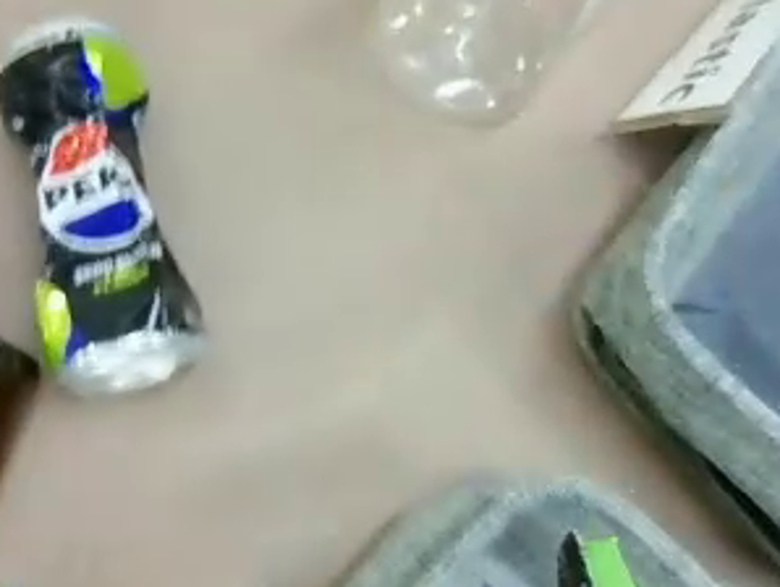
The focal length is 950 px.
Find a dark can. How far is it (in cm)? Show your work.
Pixel: (116, 305)
Opposite edges: (66, 22), (131, 388)
Span in the image = sqrt((131 - 66)**2 + (388 - 22)**2) = 372 px
True span ~ 13.5 cm
Distance = focal length * true span / span in the image = 950 * 13.5 / 372 = 34.5 cm
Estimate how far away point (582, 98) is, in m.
0.392
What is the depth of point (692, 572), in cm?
27.2
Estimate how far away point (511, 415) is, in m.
0.364
